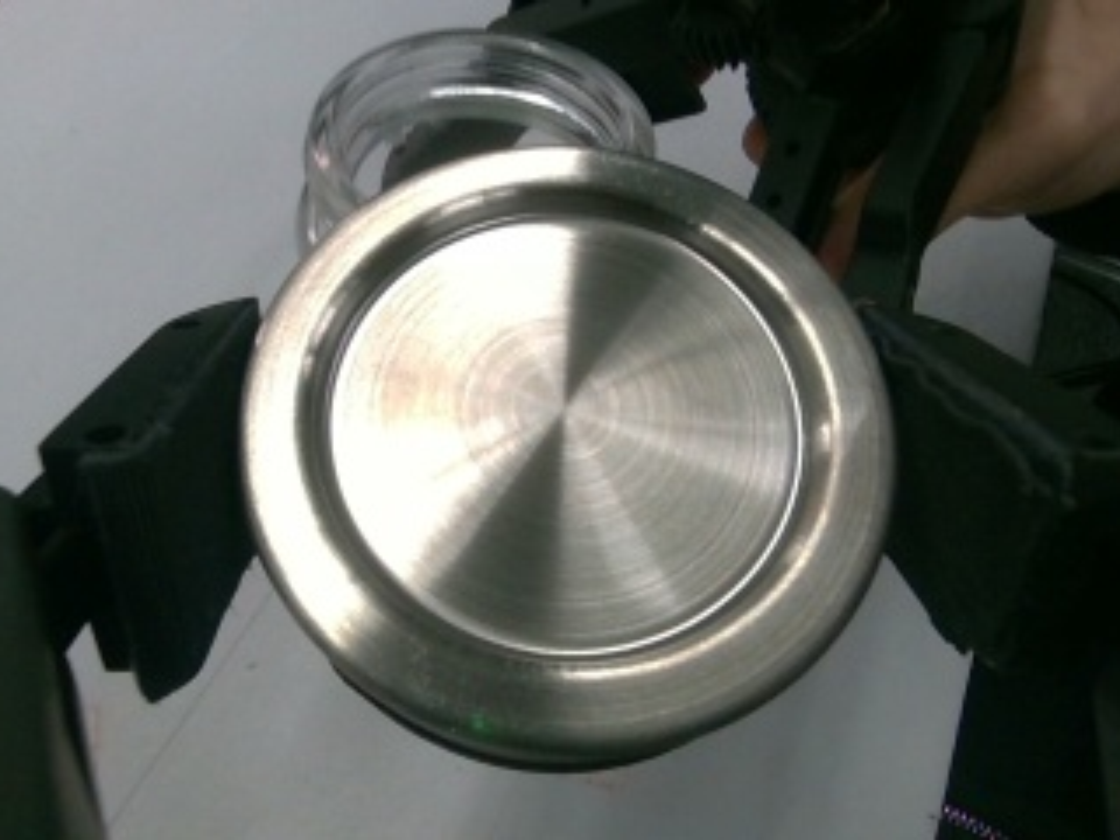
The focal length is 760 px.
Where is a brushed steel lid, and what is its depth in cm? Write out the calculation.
Pixel: (565, 411)
Edges: (246, 456), (890, 456)
Apparent size = 890 - 246 = 644 px
Real size ~ 7.0 cm
Depth = focal length * real size / apparent size = 760 * 7.0 / 644 = 8.3 cm
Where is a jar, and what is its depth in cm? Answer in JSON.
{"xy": [453, 96], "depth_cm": 16.3}
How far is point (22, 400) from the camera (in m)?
0.266
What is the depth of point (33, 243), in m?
0.301
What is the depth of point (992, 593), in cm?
7.8
